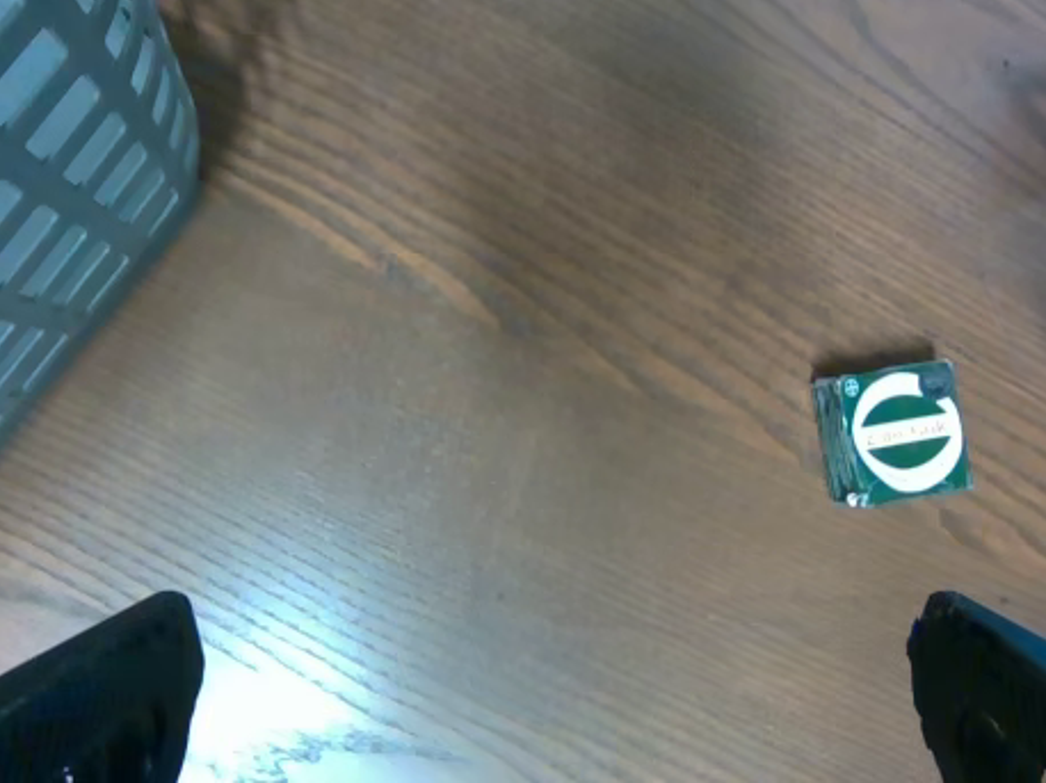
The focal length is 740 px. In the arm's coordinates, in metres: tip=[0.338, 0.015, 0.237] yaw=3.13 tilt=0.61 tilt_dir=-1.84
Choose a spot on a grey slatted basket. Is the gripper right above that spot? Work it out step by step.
Grey slatted basket: at (7, 117)
Going straight down, the gripper lands at: (450, 520)
Gap right in the picture ~ -0.113 m
Gap up in the picture ~ 0.103 m
Picture right, in the arm's axes = (cos(yaw), sin(yaw)) = (cos(3.13), sin(3.13)) = (-1.000, 0.012)
Picture up, in the arm's axes = (-sin(yaw), cos(yaw)) = (-0.012, -1.000)
Move = gap right * picture right + gap up * picture up = -0.113 * (-1.000, 0.012) + 0.103 * (-0.012, -1.000) = (0.112, -0.104) m
New position = tip + move = (0.338, 0.015) + (0.112, -0.104) = (0.450, -0.089) m
Distance to move = sqrt(0.112**2 + (-0.104)**2) = 0.153 m
Lined up (within 0.02 m)? 0.153 >= 0.02, so no
